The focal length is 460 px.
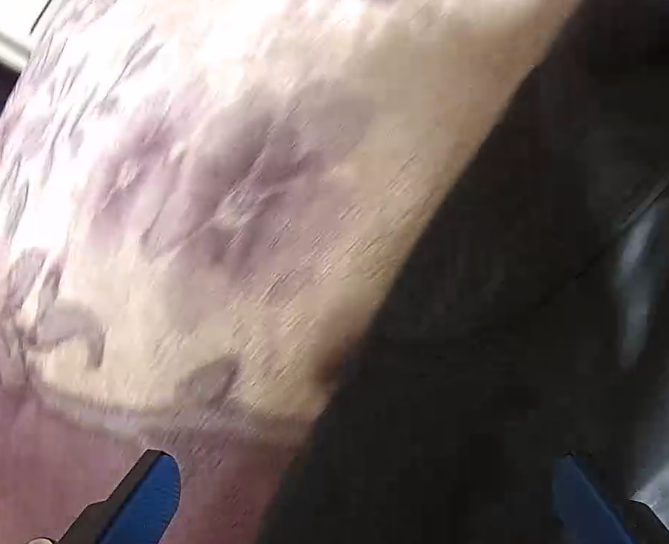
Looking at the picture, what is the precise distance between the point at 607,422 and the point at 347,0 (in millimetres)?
305

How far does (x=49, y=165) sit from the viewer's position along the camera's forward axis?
407 millimetres

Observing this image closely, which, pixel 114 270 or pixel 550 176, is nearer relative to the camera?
pixel 550 176

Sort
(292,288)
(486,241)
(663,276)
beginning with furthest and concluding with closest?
1. (292,288)
2. (486,241)
3. (663,276)

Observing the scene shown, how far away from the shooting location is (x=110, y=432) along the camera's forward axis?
0.886 ft

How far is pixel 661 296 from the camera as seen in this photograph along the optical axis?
0.141 metres

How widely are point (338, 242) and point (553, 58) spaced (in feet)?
0.484

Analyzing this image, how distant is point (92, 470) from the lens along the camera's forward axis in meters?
0.271

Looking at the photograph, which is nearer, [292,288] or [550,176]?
[550,176]

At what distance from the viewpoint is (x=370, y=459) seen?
180mm

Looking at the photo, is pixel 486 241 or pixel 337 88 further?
pixel 337 88

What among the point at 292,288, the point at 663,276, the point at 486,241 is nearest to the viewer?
the point at 663,276

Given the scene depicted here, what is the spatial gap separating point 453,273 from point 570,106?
9.6 centimetres

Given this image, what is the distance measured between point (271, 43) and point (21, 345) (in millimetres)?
335

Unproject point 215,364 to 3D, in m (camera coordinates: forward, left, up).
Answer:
(0.246, 0.067, -0.050)

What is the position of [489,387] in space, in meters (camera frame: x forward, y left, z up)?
(0.166, -0.059, -0.044)

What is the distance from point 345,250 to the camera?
0.232 m

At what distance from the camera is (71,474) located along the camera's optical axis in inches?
11.05

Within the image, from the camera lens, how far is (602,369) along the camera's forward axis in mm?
147

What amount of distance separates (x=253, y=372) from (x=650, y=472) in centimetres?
19.3

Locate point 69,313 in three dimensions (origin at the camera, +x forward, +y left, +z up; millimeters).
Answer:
(321, 211, -28)

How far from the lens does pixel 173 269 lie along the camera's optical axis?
279mm

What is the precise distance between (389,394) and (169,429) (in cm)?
14.2
